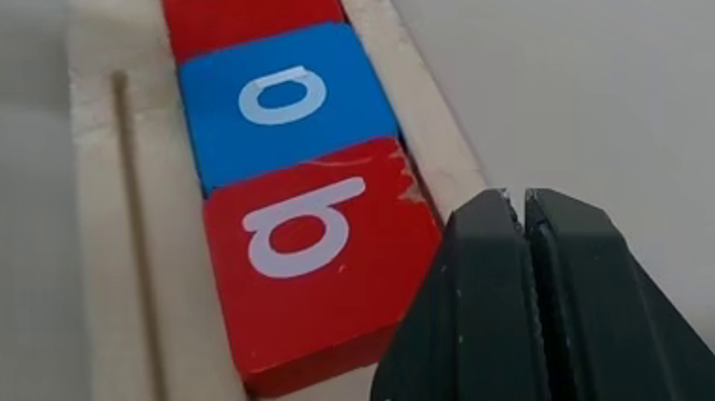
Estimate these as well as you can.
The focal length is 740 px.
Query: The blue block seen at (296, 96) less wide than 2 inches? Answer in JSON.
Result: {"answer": true}
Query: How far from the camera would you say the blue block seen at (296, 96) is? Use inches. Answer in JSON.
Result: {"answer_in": 4.8}
